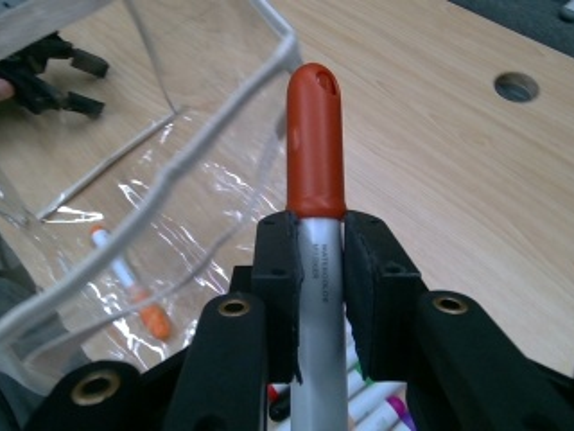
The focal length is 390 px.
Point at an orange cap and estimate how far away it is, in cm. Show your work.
Pixel: (314, 130)
Edges: (287, 140), (341, 140)
Size in the image = 341 − 287 = 54 px
Actual size ≈ 1.7 cm
Distance = focal length × actual size ÷ size in the image = 390 × 1.7 ÷ 54 = 12.3 cm
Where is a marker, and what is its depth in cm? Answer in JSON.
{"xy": [155, 318], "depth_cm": 33.8}
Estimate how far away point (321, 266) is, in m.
0.098
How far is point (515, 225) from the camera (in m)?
0.363
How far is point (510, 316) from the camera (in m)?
0.324
